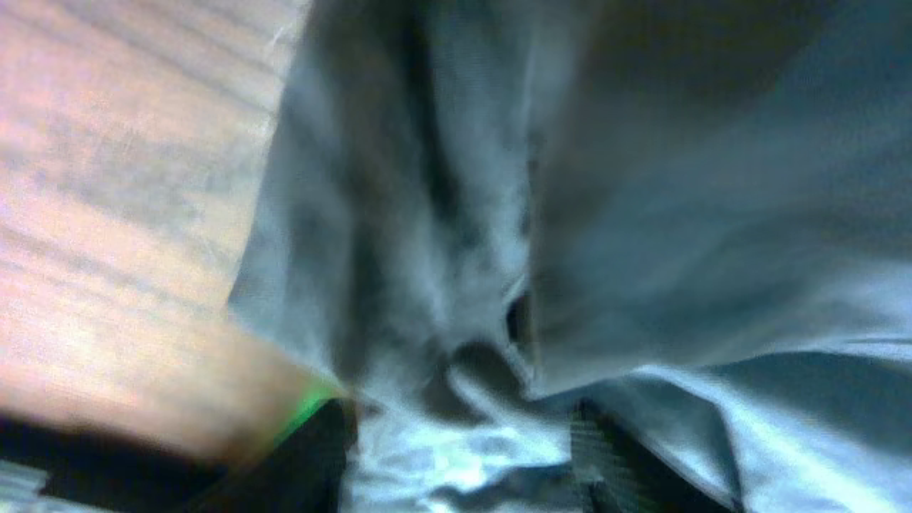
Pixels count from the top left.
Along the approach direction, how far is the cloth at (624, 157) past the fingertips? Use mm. 23 millimeters
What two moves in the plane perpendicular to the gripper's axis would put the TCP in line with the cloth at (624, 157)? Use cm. right 3.5 centimeters; up 4.9 centimeters
